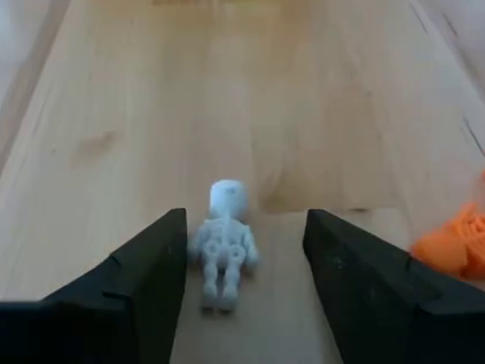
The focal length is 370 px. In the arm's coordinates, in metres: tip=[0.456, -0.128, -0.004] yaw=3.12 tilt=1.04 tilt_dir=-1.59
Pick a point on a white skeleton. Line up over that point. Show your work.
White skeleton: pixel (224, 245)
Going straight down, the gripper lands at: (249, 225)
Error right in the picture: about -0.008 m
Error up in the picture: about -0.008 m
Picture right, in the arm's axes = (cos(yaw), sin(yaw)) = (cos(3.12), sin(3.12)) = (-1.000, 0.022)
Picture up, in the arm's axes = (-sin(yaw), cos(yaw)) = (-0.022, -1.000)
Move = error right * picture right + error up * picture up = -0.008 * (-1.000, 0.022) + (-0.008) * (-0.022, -1.000) = (0.008, 0.008) m
Target = tip + move = (0.456, -0.128) + (0.008, 0.008) = (0.464, -0.120) m
Distance to move = sqrt(0.008^2 + 0.008^2) = 0.011 m
Lined up before moving (within 0.02 m)? 0.011 < 0.02, so yes
